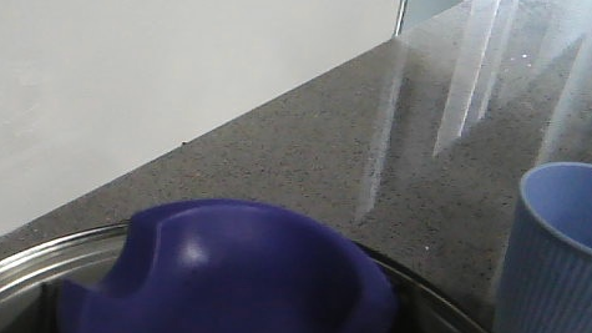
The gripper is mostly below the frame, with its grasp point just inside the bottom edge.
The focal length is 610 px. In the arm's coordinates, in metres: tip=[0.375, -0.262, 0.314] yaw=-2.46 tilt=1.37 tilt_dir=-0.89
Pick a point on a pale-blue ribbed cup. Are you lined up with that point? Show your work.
Pale-blue ribbed cup: at (562, 306)
Spot straight below the gripper: (230, 328)
Offset right in the picture ≈ 0.162 m
Offset up in the picture ≈ 0.131 m
Picture right, in the arm's axes = (cos(yaw), sin(yaw)) = (cos(-2.46), sin(-2.46)) = (-0.777, -0.630)
Picture up, in the arm's axes = (-sin(yaw), cos(yaw)) = (0.630, -0.777)
Move = offset right × picture right + offset up × picture up = 0.162 × (-0.777, -0.630) + 0.131 × (0.630, -0.777) = (-0.043, -0.204) m
Target = tip + move = (0.375, -0.262) + (-0.043, -0.204) = (0.332, -0.466) m
Distance to move = √((-0.043)² + (-0.204)²) = 0.208 m
Lined up (within 0.02 m)? 0.208 ≥ 0.02, so no
